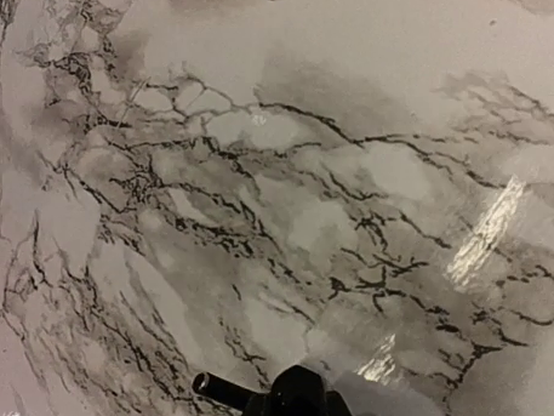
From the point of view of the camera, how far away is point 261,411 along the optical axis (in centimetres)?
8.1

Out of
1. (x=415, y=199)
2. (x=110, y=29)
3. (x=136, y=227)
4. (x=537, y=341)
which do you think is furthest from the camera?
(x=110, y=29)

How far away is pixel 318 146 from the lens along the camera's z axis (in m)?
0.122

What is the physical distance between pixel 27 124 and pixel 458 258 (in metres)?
0.198

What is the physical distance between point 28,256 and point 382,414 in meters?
0.150

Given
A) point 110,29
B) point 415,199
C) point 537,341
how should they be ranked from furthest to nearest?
1. point 110,29
2. point 415,199
3. point 537,341

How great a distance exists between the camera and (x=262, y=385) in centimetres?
11.0

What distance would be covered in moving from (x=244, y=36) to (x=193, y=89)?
0.026m

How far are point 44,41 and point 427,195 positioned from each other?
0.702 ft

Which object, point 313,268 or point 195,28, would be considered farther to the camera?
point 195,28

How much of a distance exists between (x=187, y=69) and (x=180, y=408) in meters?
0.117

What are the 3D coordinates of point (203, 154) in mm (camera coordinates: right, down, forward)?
(-24, -17, 135)

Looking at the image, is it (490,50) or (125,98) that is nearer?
(490,50)

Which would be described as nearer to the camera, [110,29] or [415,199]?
[415,199]

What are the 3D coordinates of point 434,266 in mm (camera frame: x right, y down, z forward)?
(40, 15, 102)

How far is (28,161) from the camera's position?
172 mm

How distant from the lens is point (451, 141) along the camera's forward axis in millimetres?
108

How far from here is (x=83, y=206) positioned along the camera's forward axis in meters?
0.150

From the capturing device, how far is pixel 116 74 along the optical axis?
0.163 m

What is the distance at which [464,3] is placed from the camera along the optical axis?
0.116 metres

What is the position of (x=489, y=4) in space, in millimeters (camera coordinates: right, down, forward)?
(69, -66, 113)

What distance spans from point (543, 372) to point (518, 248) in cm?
3.3

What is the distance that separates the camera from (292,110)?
128 millimetres
